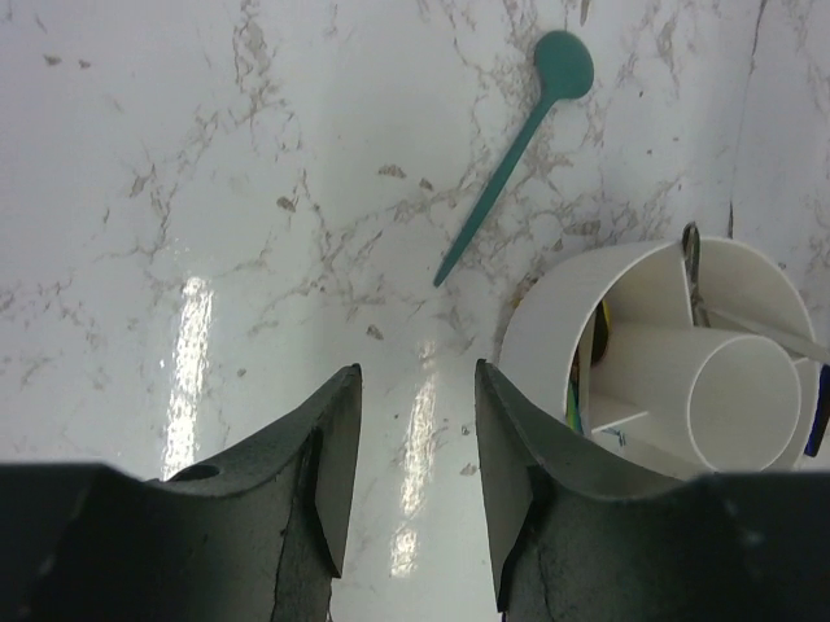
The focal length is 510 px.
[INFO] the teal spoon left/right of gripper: right
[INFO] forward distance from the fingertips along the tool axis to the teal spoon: 23.1 cm
